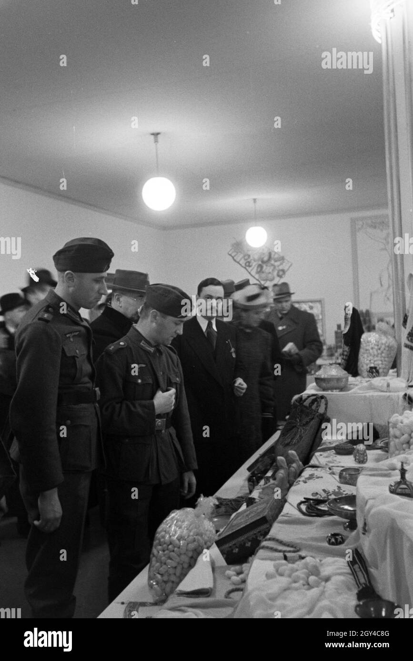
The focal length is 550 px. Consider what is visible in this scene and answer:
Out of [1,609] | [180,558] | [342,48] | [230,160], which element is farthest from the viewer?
[230,160]

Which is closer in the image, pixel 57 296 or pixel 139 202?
pixel 57 296

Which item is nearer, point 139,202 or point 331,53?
point 331,53

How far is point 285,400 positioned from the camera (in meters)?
3.28

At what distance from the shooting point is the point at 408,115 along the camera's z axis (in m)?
1.81

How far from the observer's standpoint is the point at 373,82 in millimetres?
2607

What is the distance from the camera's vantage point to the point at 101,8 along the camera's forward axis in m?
1.91

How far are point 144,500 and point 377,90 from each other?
222cm

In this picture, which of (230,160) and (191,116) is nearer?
(191,116)

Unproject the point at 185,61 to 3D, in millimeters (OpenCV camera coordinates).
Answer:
(-89, -1142, 2311)

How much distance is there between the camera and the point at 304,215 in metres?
4.05

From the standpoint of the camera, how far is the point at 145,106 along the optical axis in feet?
9.06

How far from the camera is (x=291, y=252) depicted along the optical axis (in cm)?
386

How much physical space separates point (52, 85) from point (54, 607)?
213 cm

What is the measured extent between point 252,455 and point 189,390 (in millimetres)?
424

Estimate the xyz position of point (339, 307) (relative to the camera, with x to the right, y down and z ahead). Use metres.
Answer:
(1.05, -0.18, 4.31)

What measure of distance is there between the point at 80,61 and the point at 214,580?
2.08 metres

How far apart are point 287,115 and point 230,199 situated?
0.83 metres

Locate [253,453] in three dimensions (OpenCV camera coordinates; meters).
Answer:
(0.23, 0.61, 2.72)

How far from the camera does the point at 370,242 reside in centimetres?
412

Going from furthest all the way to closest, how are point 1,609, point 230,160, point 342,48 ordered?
point 230,160
point 342,48
point 1,609

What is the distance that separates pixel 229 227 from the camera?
3514 millimetres
